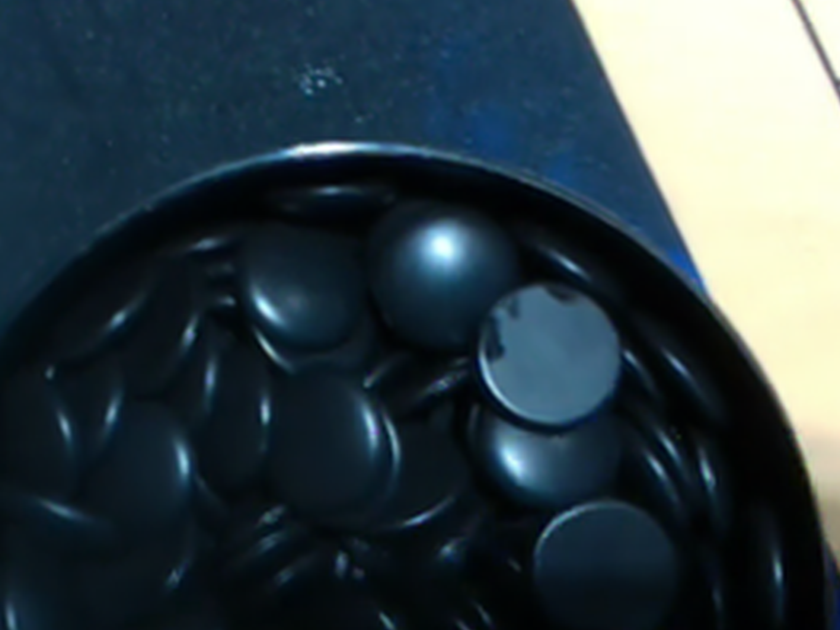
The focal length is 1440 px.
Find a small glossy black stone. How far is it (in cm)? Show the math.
Position in the image: (544, 343)
Endpoints: (477, 356), (618, 356)
Size in the image = 618 − 477 = 141 px
Physical size ≈ 2.0 cm
Depth = focal length × physical size / size in the image = 1440 × 2.0 / 141 = 20.4 cm
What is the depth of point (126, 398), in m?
0.21
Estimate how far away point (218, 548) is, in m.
0.21
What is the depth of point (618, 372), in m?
0.20
